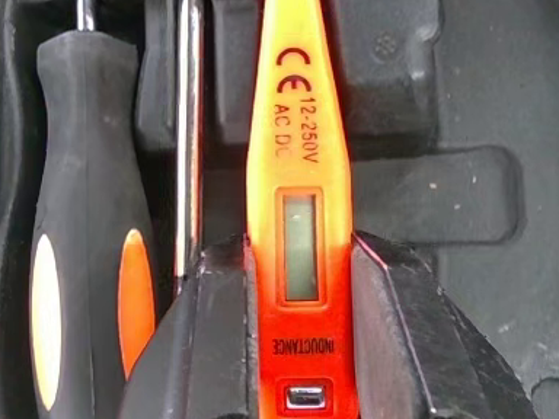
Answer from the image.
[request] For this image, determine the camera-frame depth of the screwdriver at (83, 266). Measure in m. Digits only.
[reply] 0.099
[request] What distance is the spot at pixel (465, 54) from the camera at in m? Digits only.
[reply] 0.116
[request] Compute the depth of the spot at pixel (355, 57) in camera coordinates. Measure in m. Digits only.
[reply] 0.099
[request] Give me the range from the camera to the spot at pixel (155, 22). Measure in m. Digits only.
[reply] 0.110
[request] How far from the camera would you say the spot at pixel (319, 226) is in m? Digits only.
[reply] 0.092
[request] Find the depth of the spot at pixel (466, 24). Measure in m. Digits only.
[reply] 0.117
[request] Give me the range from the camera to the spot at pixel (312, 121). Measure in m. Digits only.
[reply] 0.094
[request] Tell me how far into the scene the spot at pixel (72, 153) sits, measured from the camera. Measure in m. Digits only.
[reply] 0.103
